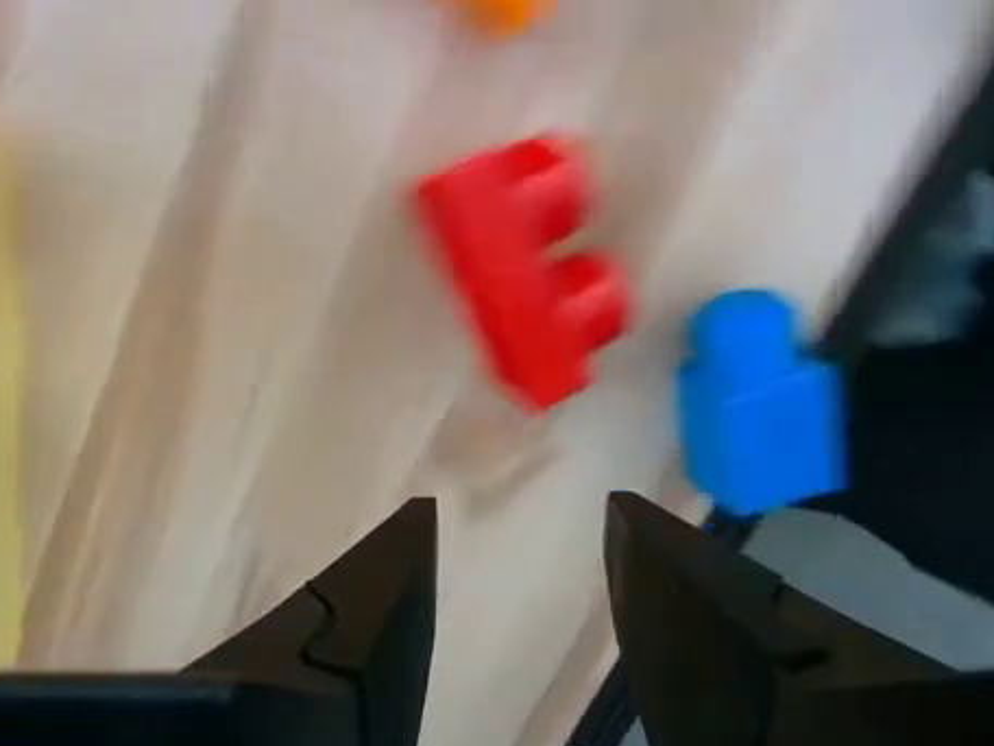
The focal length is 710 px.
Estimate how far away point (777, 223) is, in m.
0.21
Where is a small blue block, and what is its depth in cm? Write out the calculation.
Pixel: (755, 391)
Edge pixels: (751, 292), (768, 511)
Size in pixels = √((768 - 751)² + (511 - 292)²) = 220 px
Actual size ≈ 6.2 cm
Depth = focal length · actual size / size in pixels = 710 · 6.2 / 220 = 20.0 cm
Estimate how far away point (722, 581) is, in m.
0.08
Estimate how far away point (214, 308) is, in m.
0.19
